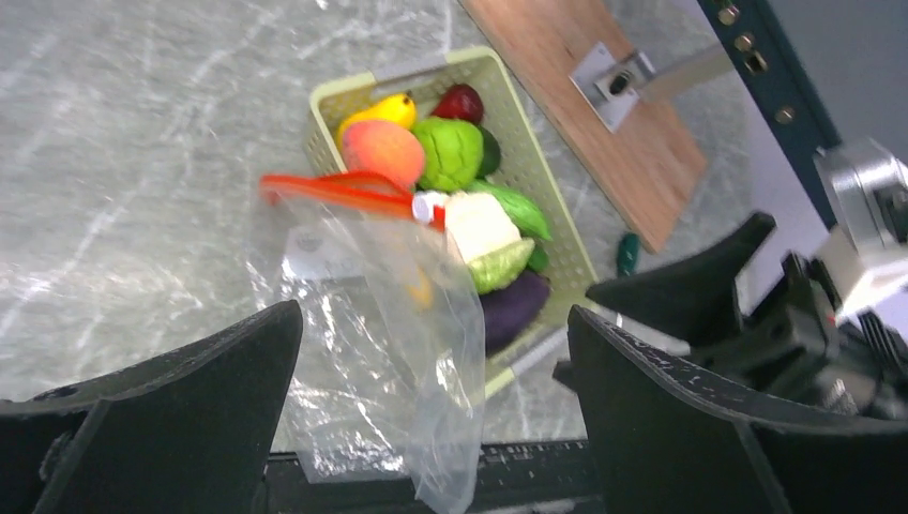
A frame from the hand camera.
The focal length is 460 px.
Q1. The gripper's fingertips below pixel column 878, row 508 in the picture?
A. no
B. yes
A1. A. no

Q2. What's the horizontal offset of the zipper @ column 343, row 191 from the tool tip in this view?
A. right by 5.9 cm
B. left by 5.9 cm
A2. B. left by 5.9 cm

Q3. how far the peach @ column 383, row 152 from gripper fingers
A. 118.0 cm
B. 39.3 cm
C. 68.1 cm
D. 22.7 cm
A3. D. 22.7 cm

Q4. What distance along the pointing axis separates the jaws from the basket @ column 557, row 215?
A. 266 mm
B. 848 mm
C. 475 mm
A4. A. 266 mm

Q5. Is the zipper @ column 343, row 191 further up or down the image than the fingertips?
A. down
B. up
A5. B. up

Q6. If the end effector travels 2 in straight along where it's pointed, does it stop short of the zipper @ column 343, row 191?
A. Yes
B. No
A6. A. Yes

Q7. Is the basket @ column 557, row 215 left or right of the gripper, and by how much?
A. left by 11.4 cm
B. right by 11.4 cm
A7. B. right by 11.4 cm

